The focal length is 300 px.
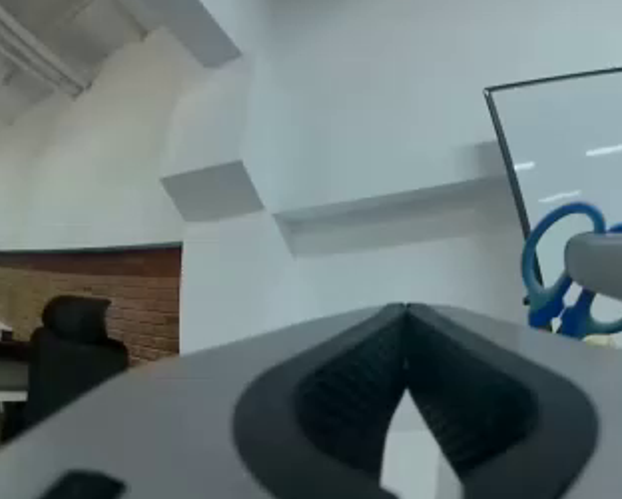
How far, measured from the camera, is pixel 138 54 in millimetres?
1980

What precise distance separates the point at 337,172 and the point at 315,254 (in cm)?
34.2

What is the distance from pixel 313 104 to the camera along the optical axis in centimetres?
115.1

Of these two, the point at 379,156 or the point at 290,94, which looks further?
the point at 290,94

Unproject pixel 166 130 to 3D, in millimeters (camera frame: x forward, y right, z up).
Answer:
(1585, -822, 593)

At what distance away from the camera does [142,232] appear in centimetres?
151.0

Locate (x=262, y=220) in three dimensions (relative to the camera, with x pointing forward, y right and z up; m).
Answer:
(1.128, -0.177, 0.100)

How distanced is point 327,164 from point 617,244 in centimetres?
105.0

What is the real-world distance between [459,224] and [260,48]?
3.741ft

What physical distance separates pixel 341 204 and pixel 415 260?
0.33m

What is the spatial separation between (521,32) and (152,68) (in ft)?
7.43

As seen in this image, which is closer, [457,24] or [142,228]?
[457,24]

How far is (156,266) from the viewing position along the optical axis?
1624mm

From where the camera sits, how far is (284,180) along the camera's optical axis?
3.766 ft

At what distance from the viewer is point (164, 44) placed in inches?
73.01

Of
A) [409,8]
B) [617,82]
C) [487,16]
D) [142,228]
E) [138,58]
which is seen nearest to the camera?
[617,82]

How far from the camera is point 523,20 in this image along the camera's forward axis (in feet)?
2.61

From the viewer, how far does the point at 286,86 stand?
1231mm

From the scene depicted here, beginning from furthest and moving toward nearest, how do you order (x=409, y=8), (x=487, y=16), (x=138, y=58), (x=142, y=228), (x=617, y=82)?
(x=138, y=58) > (x=142, y=228) > (x=409, y=8) > (x=487, y=16) > (x=617, y=82)

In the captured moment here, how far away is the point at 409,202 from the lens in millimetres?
1068

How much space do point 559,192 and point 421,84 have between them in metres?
0.66

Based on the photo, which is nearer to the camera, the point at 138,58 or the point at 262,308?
the point at 262,308

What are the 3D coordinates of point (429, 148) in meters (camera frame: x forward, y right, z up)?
(0.923, 0.395, 0.334)
